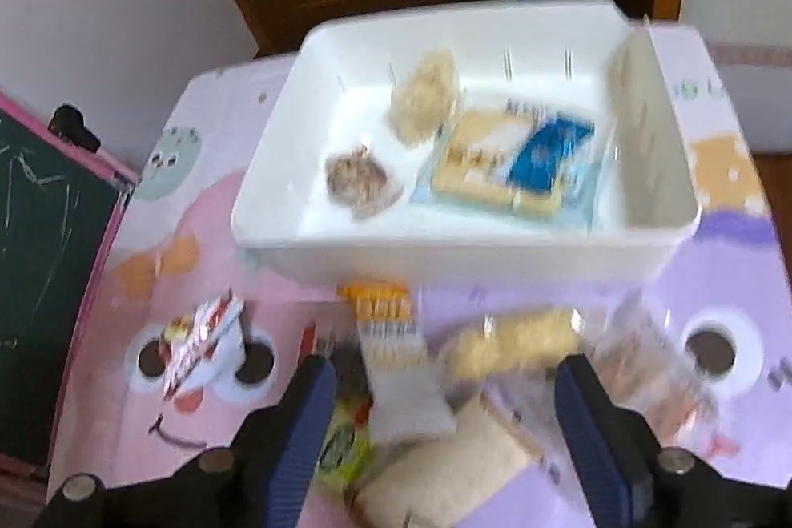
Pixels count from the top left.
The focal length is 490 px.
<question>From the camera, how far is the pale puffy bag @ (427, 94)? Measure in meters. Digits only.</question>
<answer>0.42</answer>
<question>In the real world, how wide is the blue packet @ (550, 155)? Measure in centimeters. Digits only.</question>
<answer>14</answer>
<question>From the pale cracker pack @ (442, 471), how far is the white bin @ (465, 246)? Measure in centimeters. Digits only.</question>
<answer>14</answer>
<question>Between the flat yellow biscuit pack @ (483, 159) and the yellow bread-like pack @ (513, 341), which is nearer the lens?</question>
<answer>yellow bread-like pack</answer>
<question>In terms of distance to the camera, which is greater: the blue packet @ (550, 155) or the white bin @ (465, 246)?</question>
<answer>blue packet</answer>
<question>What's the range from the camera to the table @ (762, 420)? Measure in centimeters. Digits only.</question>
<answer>27</answer>
